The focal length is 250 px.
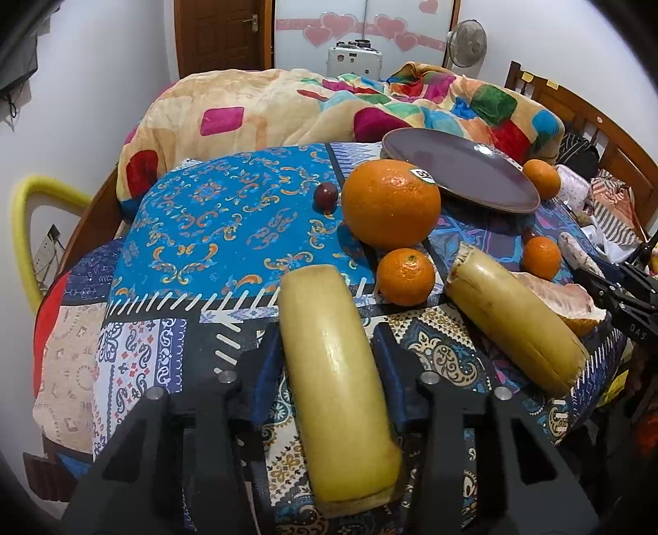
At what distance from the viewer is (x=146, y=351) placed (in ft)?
0.359

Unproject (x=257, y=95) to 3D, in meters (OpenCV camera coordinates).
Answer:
(-0.173, -0.406, 0.487)

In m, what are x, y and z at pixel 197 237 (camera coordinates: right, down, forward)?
(-0.100, -0.021, 0.173)

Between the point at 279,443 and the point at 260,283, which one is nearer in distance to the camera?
the point at 279,443

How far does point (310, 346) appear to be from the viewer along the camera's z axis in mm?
92

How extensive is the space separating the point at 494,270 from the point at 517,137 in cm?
65.9

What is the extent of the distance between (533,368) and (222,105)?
25.07 inches

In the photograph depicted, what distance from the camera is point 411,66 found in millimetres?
820

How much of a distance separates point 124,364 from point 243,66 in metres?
2.668

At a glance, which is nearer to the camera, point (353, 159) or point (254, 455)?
point (254, 455)

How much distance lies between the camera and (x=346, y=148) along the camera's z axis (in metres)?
0.274

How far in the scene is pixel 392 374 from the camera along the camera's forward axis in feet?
0.266

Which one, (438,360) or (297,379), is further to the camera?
(438,360)

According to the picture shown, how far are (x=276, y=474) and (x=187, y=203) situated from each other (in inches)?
8.68

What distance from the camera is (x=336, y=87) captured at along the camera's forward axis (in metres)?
0.755

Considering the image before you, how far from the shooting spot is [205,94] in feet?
1.483

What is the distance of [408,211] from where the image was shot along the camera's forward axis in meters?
0.137
